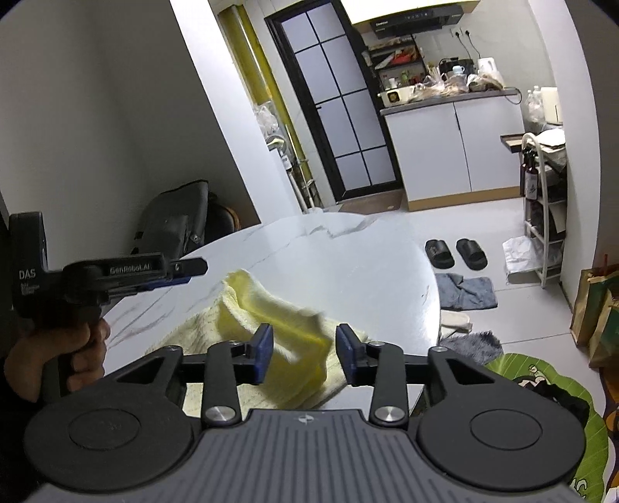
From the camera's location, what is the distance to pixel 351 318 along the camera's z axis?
24.2 cm

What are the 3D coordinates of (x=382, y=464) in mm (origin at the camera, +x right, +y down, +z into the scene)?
(13, 36, 41)

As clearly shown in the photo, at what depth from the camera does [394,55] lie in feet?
5.685

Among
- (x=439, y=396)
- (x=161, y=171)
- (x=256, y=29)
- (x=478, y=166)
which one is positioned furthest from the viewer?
(x=256, y=29)

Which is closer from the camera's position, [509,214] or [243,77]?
[509,214]

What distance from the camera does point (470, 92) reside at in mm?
1431

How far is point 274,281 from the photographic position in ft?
1.129

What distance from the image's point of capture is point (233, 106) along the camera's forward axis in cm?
90.6

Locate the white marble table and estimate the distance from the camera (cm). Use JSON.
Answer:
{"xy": [348, 263], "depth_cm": 32.2}

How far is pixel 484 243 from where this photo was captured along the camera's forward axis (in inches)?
54.09

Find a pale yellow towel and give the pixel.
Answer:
[267, 313]

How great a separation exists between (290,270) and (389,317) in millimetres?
164

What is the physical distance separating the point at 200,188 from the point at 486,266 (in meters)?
1.315

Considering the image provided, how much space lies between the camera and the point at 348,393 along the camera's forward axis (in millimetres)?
175

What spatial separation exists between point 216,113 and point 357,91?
1.783m

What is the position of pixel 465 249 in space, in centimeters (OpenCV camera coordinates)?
(81.4, -6.7, 131.7)

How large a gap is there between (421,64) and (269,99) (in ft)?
4.378

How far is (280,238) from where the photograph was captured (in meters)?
0.465

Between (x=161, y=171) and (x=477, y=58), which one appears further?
(x=477, y=58)

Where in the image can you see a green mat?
(565, 379)
